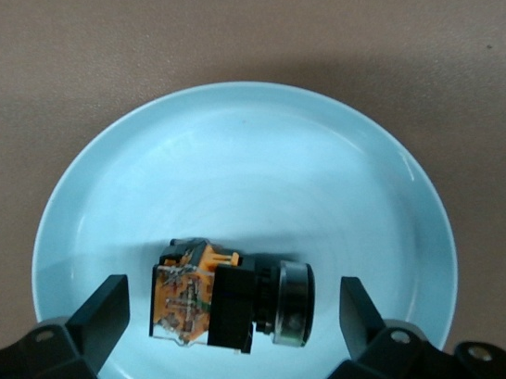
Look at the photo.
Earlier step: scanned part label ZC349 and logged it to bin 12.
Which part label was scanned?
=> ZC349
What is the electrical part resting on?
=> A light blue plate
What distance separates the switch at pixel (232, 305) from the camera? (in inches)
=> approximately 5.7 inches
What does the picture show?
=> A switch-like electrical part with a clear and orange body and a black and silver end lies on a light blue plate, between two black gripper fingers.
